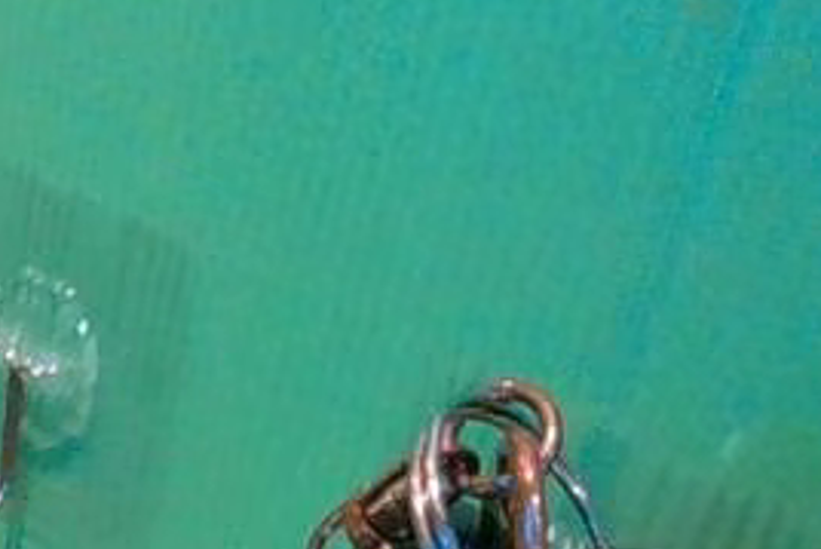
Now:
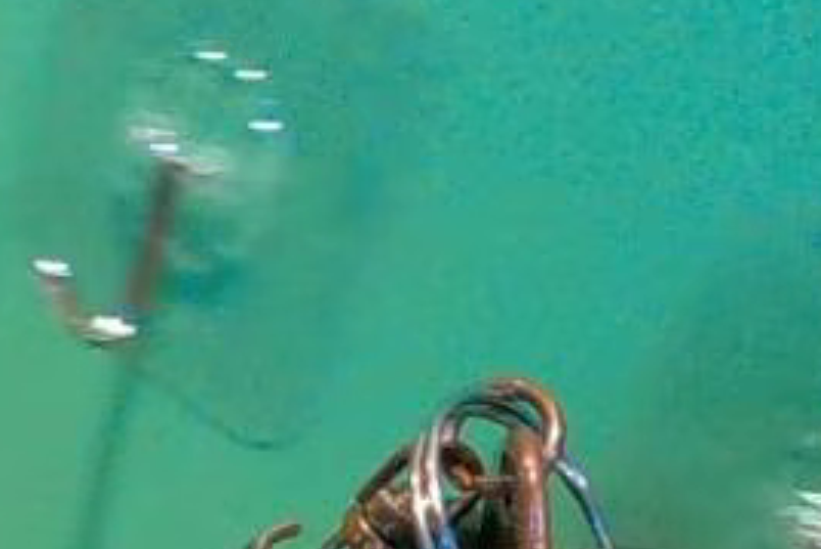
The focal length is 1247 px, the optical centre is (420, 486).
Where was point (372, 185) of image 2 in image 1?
[162, 372]
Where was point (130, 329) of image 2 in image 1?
[0, 500]
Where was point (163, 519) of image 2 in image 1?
out of view
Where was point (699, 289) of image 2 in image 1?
[394, 437]
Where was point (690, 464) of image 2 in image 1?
out of view
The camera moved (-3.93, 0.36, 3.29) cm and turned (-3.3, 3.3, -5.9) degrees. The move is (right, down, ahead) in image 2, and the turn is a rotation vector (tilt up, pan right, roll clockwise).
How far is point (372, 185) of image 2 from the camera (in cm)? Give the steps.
Match in image 1: (162, 372)
Lens distortion: small
With the camera's turn undone = (162, 372) rotated by (3.3, -3.3, 5.9) degrees = (101, 267)
Parallax in x = 101 - 372 = -271 px
Pixels from centre = 101 - 420 = -319 px
Depth = (focal length * move right - pixels from centre * move ahead) / parallax = (1247 * (-3.93) - (-319) * 3.29) / (-271) = (-4900.71 - (-1049.51)) / (-271) = -3851.2 / (-271) = 14.2 cm
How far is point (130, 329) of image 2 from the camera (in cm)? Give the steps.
Match in image 1: (0, 500)
Lens distortion: small
With the camera's turn undone = (0, 500) rotated by (3.3, -3.3, 5.9) degrees = (-78, 380)
Parallax in x = -78 - 130 = -208 px
Pixels from centre = -78 - 420 = -498 px
Depth = (focal length * move right - pixels from centre * move ahead) / parallax = (1247 * (-3.93) - (-498) * 3.29) / (-208) = (-4900.71 - (-1638.42)) / (-208) = -3262.29 / (-208) = 15.7 cm
